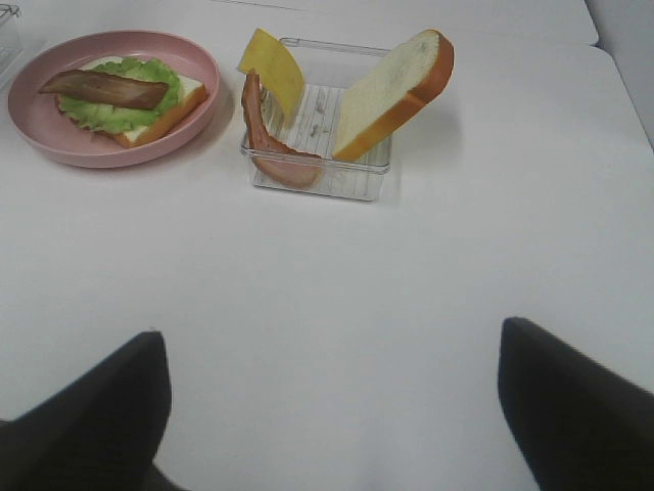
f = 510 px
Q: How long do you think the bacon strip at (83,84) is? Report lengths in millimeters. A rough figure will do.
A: The real-world length of the bacon strip at (83,84) comes to approximately 121mm.
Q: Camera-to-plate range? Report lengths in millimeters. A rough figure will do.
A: The plate lies at roughly 510mm from the camera.
